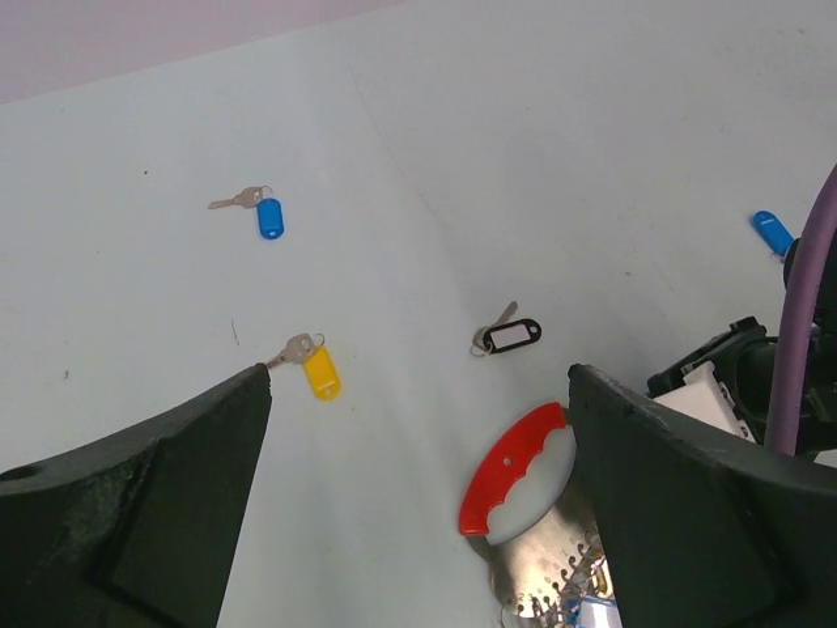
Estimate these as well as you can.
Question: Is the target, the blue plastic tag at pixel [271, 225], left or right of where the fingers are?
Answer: left

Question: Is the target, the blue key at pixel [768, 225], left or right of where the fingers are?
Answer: right

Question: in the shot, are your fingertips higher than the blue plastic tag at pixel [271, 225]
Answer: No.

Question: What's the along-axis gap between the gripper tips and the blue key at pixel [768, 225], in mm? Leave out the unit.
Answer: 263

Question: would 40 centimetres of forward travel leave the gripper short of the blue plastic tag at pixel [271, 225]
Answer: No.

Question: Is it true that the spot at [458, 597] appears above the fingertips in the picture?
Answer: No.

